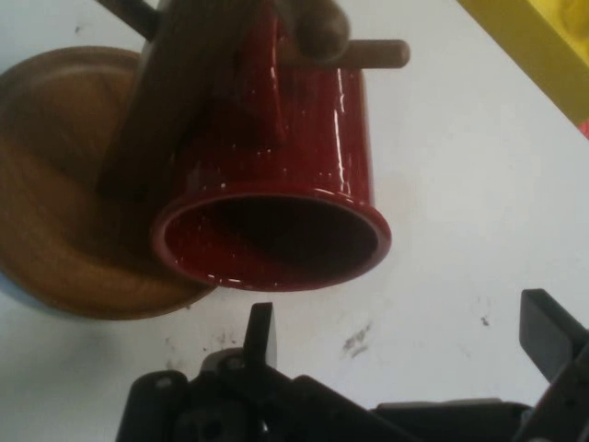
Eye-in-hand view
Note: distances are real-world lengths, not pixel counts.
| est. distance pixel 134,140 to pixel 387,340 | 20.1 cm |
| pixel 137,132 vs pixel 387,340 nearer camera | Pixel 137,132 |
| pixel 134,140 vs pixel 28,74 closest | Pixel 134,140 |
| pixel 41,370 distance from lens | 25.9 cm |
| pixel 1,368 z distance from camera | 25.2 cm |
